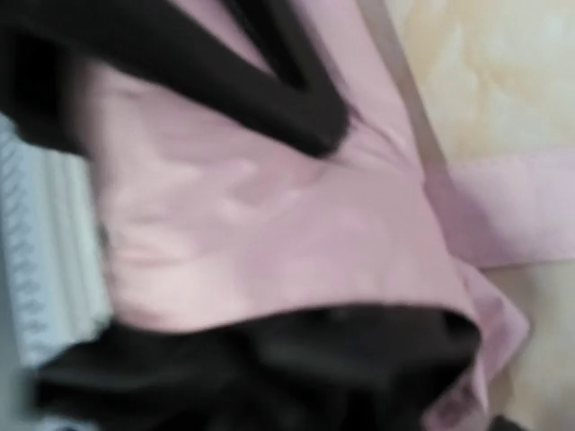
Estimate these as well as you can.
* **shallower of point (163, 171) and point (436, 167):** point (163, 171)
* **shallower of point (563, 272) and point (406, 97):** point (563, 272)
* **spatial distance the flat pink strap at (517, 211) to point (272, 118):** 2.7 in
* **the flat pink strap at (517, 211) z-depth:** 4.5 in
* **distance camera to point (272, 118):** 4.0 in
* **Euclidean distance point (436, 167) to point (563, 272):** 1.8 in
